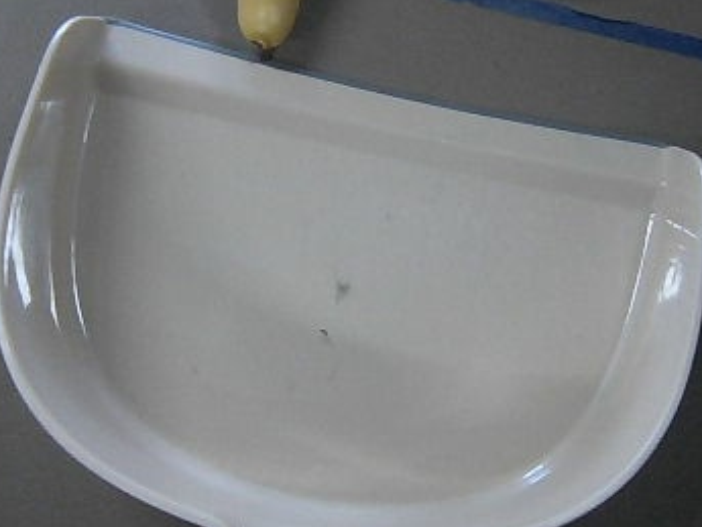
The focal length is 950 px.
Where along the depth axis is the surface at <218, 291>, counting from the camera in centimeters? Digits only.
33.0
Tell me how far into the scene the surface at <678, 23> sits, measured from the camera. Answer in centimeters. Digits only.
37.7
Is the surface at <656, 287> in excess of 10 centimeters from the lens? Yes or no?
Yes
How far away does the surface at <342, 72> sit from the point where this was shot in centimeters? Digits only.
36.0
What's the distance to the surface at <135, 267> from the camera position in centimeters? Digits only.
33.1
What's the distance from my viewpoint to the surface at <365, 53> in centimeters? Digits only.
36.3
Distance, the surface at <342, 72> to the surface at <365, 53> in centimeters? Digits only.
1.2
Tell me the distance from the viewpoint to the surface at <104, 82>. Answer in centimeters. Digits only.
34.8
